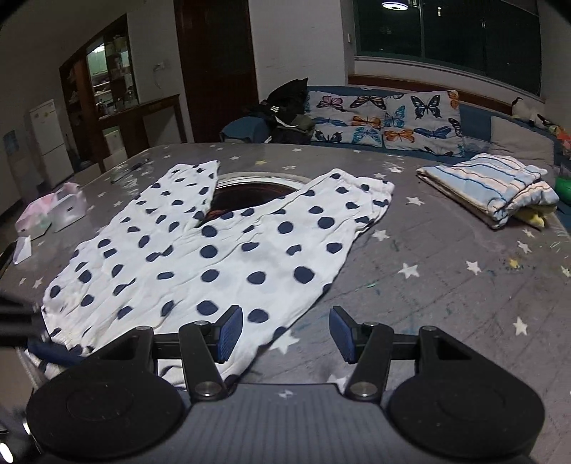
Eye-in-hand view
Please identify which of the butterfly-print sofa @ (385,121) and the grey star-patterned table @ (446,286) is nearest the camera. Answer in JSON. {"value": "grey star-patterned table"}
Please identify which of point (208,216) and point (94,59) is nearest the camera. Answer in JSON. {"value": "point (208,216)"}
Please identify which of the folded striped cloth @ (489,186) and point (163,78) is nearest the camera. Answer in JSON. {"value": "folded striped cloth @ (489,186)"}
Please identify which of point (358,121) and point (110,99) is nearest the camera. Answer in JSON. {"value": "point (358,121)"}
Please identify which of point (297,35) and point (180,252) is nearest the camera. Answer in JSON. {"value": "point (180,252)"}
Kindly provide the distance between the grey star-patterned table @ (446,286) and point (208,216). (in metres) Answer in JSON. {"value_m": 0.32}
